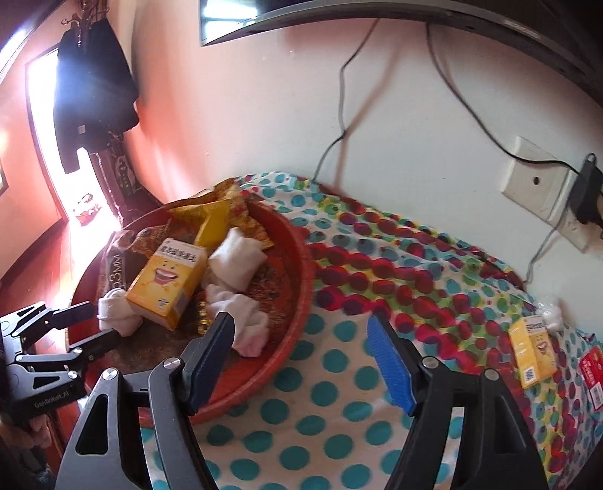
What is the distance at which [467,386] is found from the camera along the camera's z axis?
0.192ft

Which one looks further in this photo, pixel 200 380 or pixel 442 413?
pixel 200 380

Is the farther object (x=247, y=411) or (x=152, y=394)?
(x=247, y=411)

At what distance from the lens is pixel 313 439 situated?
139 mm

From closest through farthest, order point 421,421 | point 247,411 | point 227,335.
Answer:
point 421,421
point 227,335
point 247,411

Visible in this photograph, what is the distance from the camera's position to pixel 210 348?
8.1cm

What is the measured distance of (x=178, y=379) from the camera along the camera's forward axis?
64 mm

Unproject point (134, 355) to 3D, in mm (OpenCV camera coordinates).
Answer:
(-169, 102, 175)

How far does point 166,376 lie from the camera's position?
61 mm

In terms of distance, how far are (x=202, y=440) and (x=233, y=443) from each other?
0.026m

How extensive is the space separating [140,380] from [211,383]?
1.14 inches

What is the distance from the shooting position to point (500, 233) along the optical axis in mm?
265

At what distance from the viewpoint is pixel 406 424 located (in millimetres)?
139

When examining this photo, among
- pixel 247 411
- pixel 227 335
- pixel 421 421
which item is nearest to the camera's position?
pixel 421 421

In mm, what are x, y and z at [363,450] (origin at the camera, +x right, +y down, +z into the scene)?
(49, 153, 129)

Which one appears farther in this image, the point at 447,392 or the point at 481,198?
the point at 481,198

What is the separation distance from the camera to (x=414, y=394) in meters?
0.060

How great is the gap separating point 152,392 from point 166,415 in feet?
0.038

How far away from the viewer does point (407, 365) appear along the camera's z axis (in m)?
0.071

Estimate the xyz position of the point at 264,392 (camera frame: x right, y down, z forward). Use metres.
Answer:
(-0.031, 0.114, 0.168)

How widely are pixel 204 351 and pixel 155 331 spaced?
0.171 m

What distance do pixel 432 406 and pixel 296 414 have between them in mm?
141

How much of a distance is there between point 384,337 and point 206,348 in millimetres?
73
